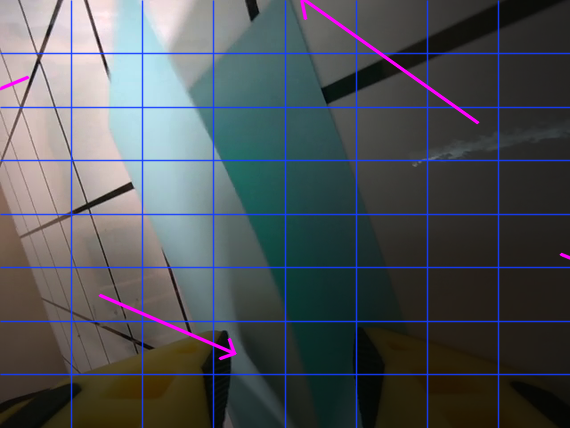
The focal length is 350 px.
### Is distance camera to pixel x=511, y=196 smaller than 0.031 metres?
no

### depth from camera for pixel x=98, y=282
about 0.28 metres

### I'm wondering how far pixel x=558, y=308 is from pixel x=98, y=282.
about 0.29 metres

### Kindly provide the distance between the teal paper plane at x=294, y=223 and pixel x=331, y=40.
about 0.05 metres

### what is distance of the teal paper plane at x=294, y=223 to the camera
about 0.10 metres

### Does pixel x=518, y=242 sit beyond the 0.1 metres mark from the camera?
no

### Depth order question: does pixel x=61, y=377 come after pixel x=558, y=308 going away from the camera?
yes

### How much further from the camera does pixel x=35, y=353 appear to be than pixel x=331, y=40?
about 0.54 metres

